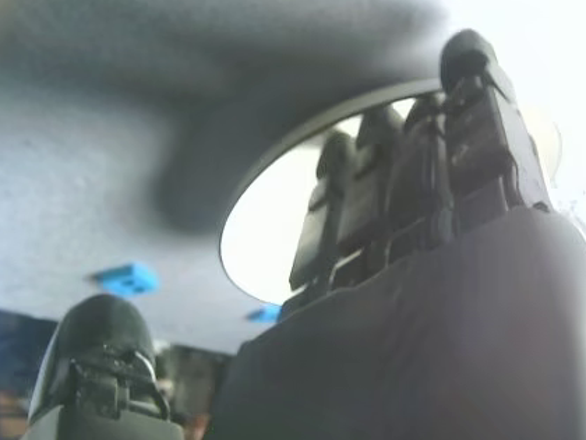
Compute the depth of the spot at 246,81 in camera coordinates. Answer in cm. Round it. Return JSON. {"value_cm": 17}
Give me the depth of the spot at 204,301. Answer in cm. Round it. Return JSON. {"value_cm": 43}
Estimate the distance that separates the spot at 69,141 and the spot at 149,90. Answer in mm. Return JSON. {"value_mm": 41}
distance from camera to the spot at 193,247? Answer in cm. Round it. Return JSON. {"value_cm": 31}
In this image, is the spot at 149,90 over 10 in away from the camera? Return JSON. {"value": false}
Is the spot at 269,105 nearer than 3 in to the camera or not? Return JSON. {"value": false}
